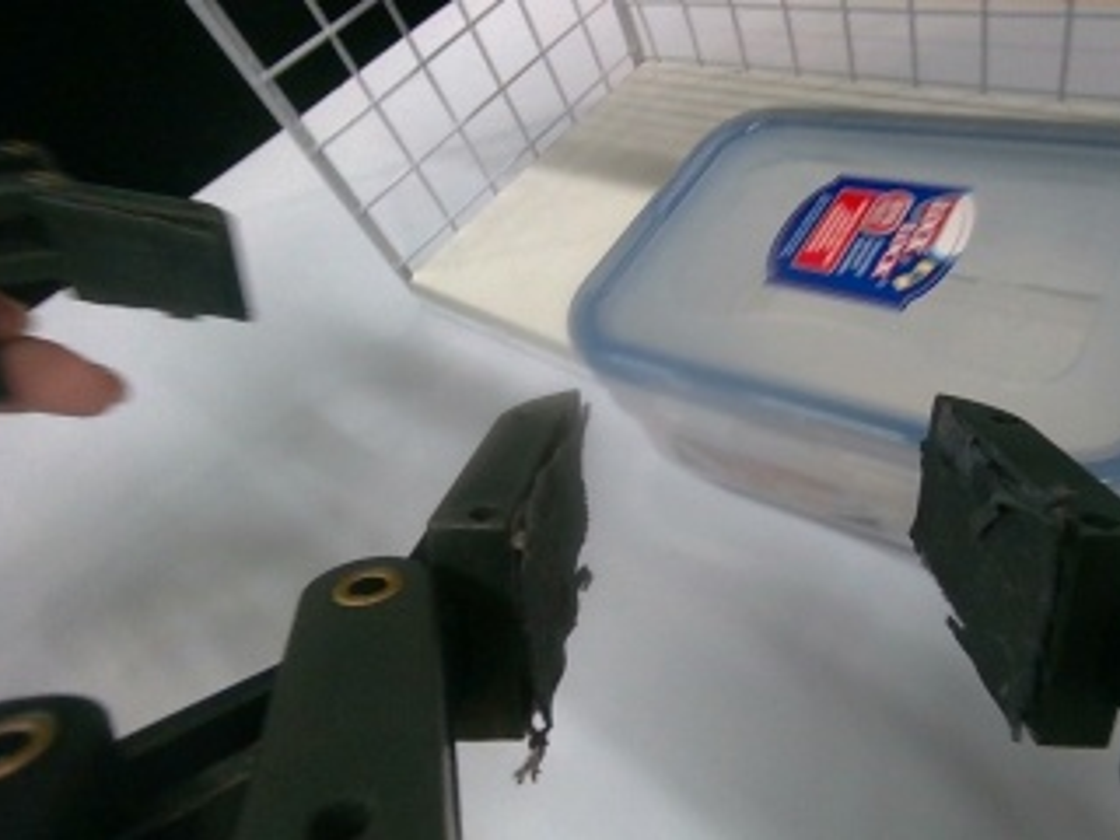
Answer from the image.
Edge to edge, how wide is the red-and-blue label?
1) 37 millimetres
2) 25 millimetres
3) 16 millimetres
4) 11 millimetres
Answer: 1
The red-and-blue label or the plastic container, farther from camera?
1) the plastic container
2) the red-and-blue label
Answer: 2
